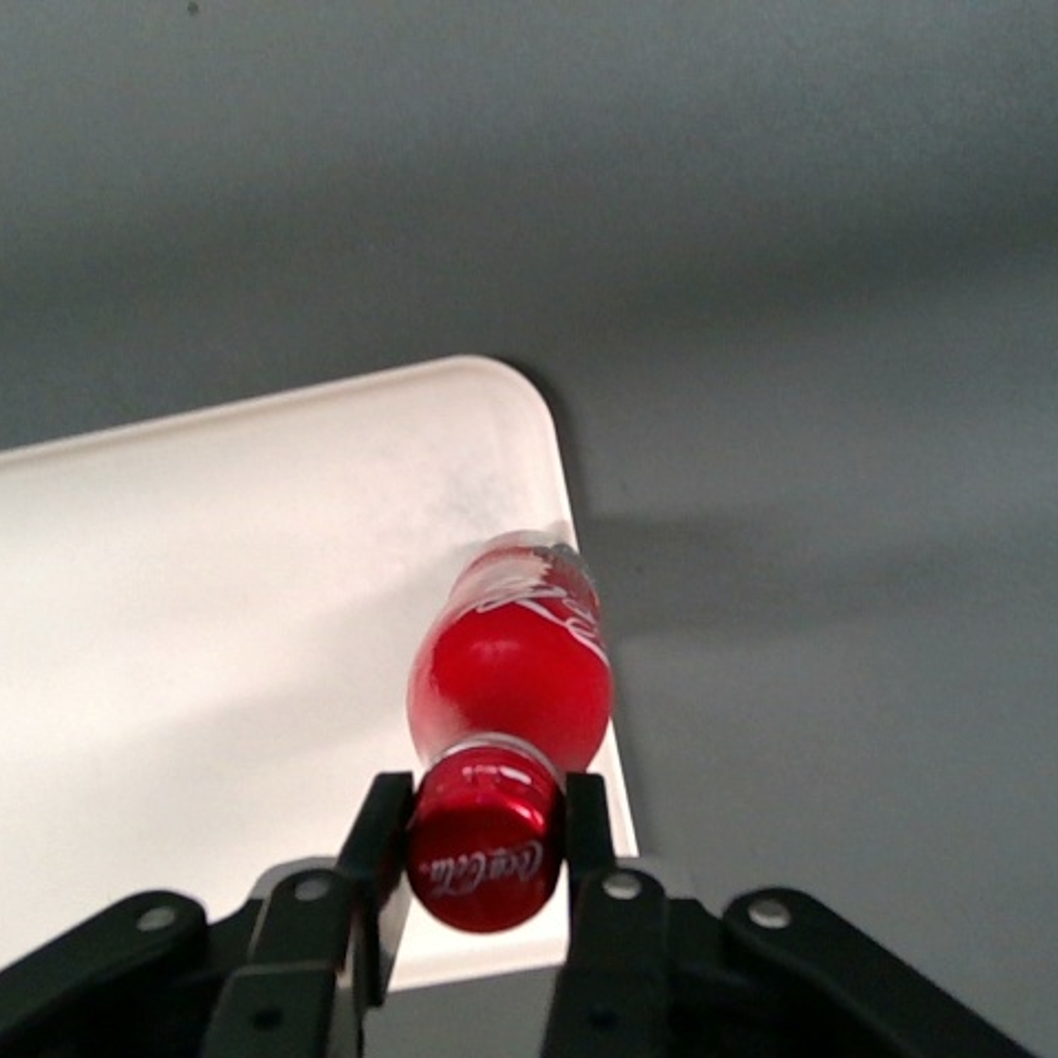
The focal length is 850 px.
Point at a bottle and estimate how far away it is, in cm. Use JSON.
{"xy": [512, 682], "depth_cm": 18.6}
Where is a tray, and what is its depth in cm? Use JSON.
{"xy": [111, 655], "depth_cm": 35.5}
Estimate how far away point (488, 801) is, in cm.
13.4
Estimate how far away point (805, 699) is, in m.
0.36
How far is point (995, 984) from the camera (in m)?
0.38
